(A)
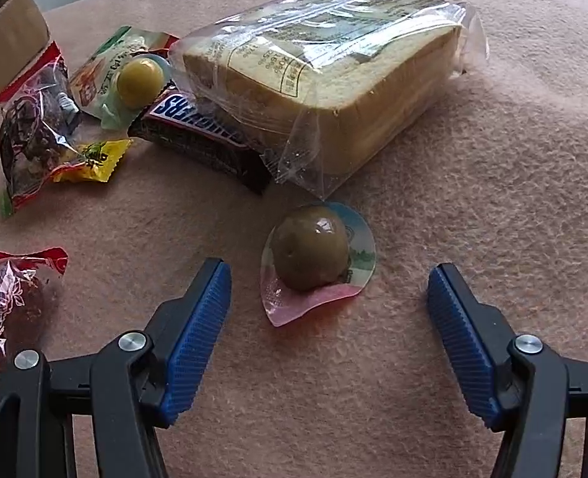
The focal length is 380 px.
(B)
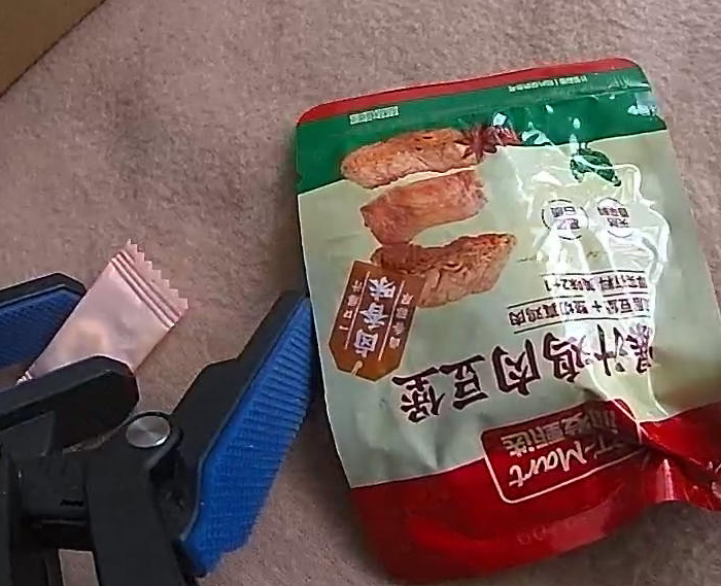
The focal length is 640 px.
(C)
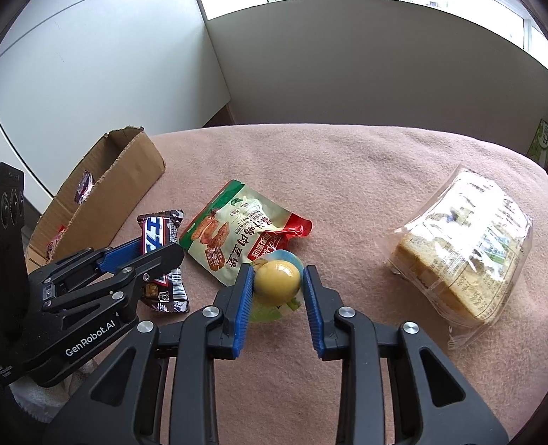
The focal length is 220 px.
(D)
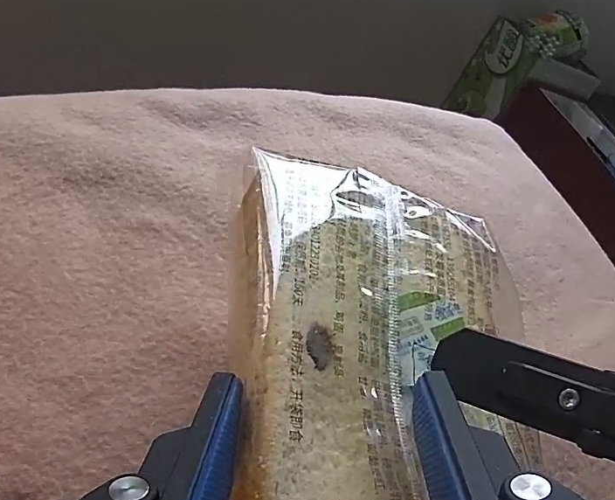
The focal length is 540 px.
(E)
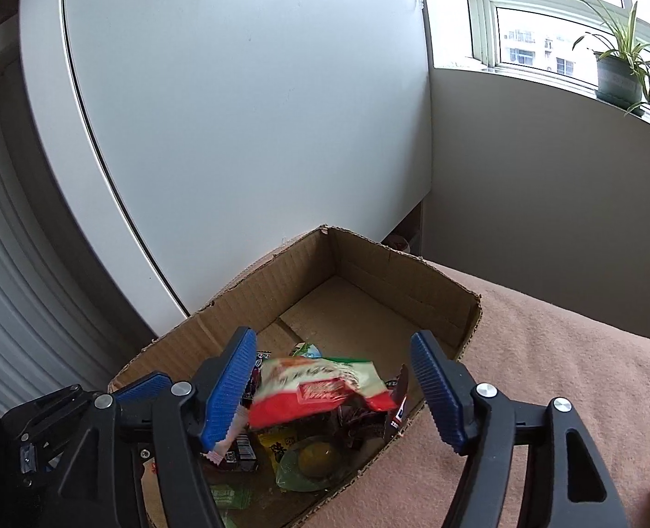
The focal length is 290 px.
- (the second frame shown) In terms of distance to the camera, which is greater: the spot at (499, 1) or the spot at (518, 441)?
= spot at (499, 1)
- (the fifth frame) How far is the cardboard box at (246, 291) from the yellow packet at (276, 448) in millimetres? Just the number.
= 132
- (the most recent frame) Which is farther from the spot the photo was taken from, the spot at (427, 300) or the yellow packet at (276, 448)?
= spot at (427, 300)
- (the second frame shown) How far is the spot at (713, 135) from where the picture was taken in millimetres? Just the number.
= 116
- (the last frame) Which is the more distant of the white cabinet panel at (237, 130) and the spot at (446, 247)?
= spot at (446, 247)
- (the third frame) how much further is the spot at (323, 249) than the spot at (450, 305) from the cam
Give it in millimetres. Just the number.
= 67
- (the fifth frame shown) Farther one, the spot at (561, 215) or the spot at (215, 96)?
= spot at (561, 215)
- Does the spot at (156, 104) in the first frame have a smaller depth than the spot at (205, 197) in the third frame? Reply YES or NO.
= YES.
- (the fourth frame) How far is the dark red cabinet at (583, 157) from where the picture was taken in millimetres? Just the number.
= 687
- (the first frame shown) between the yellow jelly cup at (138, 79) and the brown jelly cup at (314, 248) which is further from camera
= yellow jelly cup
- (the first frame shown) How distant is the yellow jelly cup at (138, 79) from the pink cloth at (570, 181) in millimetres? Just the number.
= 214
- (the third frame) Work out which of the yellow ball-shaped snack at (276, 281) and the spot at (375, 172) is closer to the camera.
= yellow ball-shaped snack at (276, 281)
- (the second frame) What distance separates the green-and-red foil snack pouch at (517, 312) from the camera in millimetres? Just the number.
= 104
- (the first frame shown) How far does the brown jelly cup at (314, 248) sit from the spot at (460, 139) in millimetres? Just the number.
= 76
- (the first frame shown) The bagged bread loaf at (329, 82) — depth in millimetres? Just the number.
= 106
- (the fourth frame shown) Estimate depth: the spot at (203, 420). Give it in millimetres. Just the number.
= 101
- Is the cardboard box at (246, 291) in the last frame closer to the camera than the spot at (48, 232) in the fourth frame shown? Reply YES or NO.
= NO.
